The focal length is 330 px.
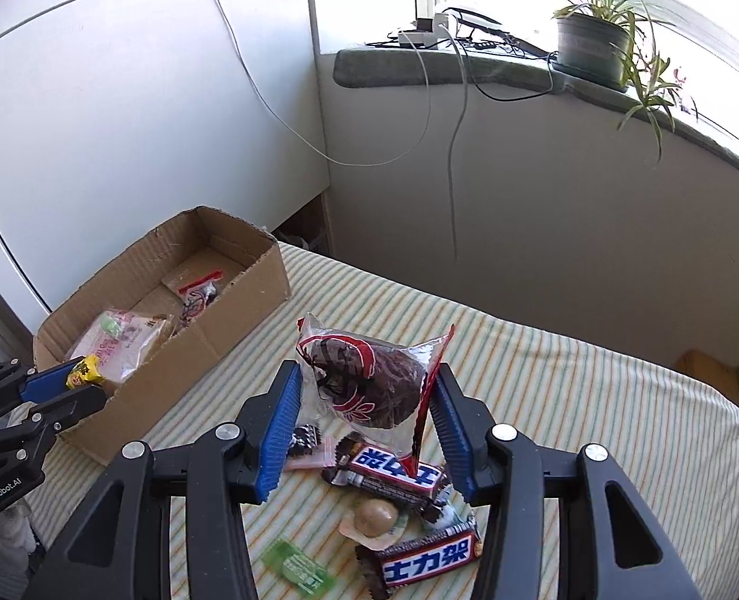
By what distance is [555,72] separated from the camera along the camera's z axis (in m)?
0.344

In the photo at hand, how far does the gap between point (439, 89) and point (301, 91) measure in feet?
0.877

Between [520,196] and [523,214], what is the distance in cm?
3.3

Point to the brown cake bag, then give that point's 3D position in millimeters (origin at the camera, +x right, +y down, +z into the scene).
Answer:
[365, 382], at (-1, 27, 106)

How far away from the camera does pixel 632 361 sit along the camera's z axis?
22.7 cm

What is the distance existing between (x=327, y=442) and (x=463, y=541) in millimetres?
113

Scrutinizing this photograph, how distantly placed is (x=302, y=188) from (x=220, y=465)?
0.663 m

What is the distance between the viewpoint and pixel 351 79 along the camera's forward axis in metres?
0.512

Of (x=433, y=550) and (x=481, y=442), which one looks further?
(x=433, y=550)

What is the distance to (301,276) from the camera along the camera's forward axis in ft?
1.087

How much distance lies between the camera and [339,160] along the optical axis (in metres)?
0.663

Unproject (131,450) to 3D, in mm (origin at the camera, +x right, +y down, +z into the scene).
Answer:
(-60, 39, 61)

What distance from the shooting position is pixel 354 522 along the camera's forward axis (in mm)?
168

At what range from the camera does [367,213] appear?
0.718 meters

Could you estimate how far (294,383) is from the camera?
4.16 inches

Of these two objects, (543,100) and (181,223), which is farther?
(543,100)

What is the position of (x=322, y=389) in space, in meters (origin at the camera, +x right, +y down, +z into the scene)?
(-0.017, 0.033, 0.114)
